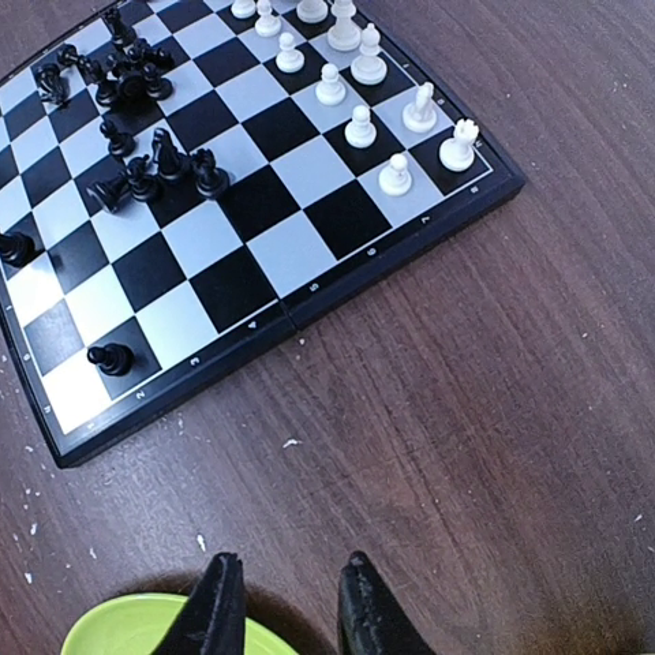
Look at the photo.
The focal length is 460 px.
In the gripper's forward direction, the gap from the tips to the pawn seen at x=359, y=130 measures 17.2 cm.
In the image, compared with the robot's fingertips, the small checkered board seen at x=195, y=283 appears higher.
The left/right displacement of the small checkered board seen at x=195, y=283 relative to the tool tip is 4.4 cm left.
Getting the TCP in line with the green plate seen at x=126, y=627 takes 8.4 cm left and 13.8 cm down.
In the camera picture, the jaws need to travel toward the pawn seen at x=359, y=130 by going up.
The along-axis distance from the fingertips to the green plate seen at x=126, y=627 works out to 5.5 cm.
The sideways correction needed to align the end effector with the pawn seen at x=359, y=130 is 3.6 cm right.
